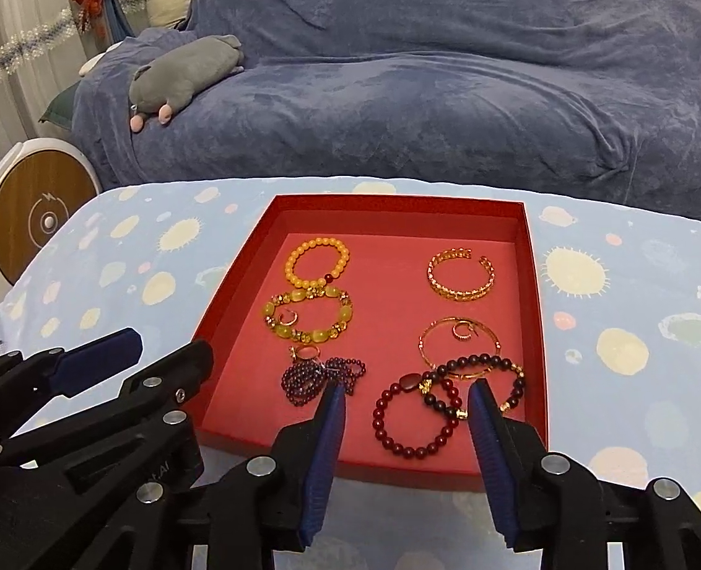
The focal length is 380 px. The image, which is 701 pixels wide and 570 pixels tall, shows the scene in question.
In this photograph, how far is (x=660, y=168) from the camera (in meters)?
0.62

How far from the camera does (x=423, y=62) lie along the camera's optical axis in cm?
89.8

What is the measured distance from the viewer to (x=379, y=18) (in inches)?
39.12

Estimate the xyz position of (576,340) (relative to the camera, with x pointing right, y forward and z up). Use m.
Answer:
(0.175, 0.260, -0.043)

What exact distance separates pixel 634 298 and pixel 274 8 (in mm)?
1470

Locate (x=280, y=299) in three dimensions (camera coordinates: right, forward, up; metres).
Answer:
(-0.062, 0.332, -0.012)

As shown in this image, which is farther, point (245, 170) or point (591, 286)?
point (245, 170)

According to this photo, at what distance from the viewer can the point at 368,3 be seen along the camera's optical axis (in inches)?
38.85

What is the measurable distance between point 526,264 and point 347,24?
1145 mm

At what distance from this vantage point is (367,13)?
100.3cm

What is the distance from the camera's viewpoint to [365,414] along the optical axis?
9.96 inches

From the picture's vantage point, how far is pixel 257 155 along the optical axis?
35.78 inches

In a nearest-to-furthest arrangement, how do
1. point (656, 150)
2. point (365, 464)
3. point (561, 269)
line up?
point (365, 464) < point (561, 269) < point (656, 150)

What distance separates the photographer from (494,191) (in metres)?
0.41

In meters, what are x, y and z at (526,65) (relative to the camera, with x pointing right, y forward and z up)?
(0.465, 0.861, 0.620)

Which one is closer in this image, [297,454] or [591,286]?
[297,454]

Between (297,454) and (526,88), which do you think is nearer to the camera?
(297,454)

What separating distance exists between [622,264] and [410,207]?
8.53 inches

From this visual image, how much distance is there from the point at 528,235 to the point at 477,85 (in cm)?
65.5

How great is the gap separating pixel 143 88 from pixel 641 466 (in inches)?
52.80

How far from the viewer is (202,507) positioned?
0.227ft

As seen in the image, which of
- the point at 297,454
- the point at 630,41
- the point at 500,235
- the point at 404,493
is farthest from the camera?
the point at 630,41

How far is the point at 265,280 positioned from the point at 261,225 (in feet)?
0.17
